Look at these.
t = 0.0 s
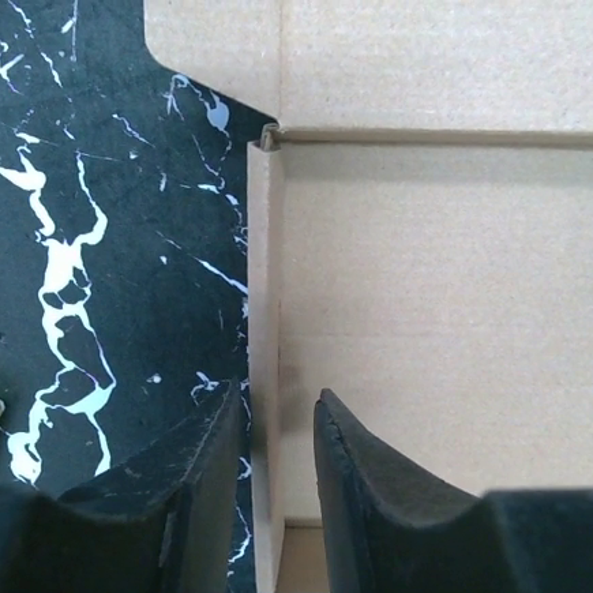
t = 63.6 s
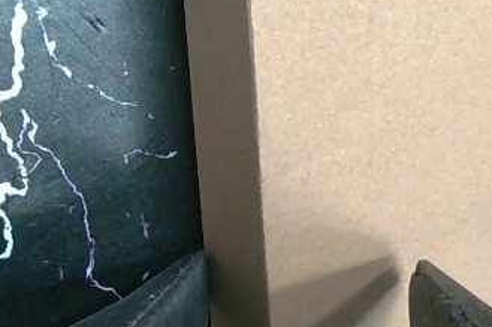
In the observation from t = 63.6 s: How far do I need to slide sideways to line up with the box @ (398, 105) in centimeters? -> Around 2.2 cm right.
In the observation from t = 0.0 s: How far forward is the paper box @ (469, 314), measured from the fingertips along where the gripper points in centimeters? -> About 2.4 cm, forward only.
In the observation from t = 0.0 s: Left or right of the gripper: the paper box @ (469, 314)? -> Looks like right.
